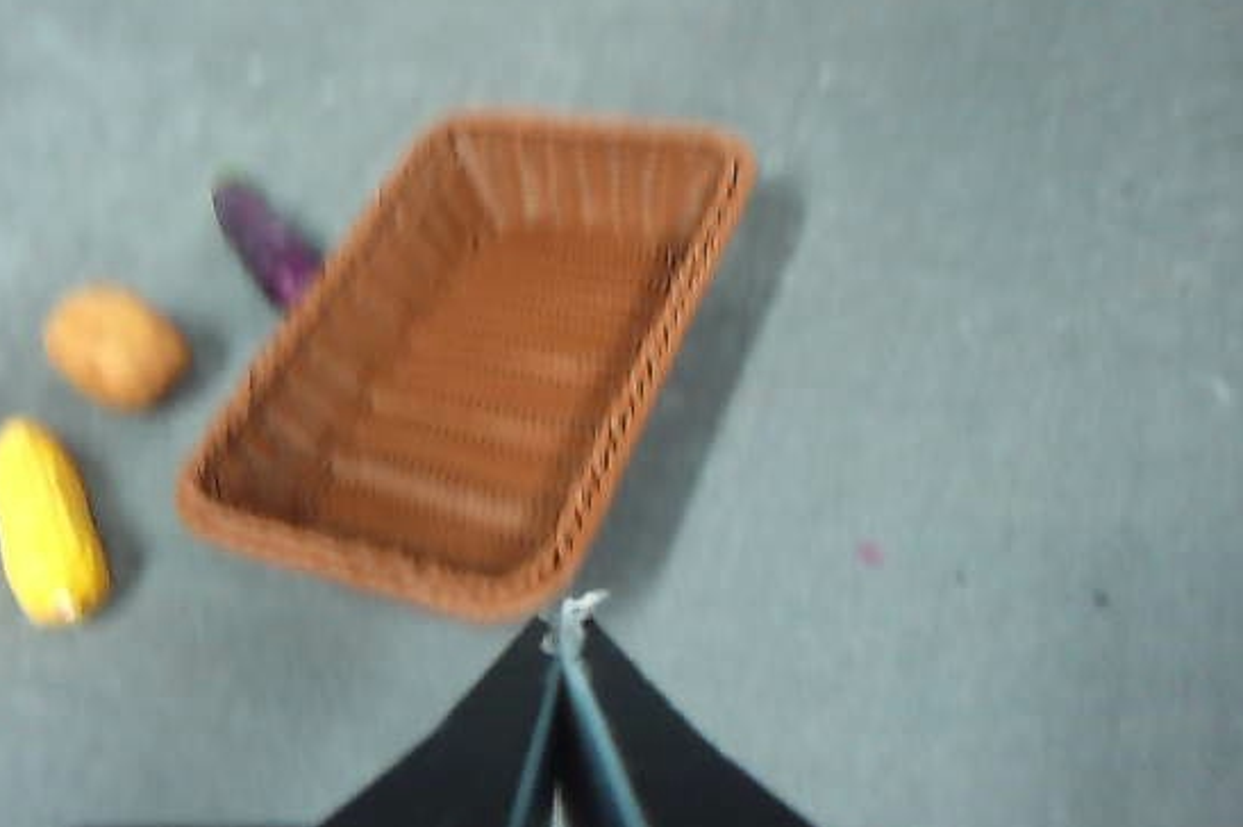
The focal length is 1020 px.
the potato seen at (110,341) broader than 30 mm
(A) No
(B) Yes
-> B
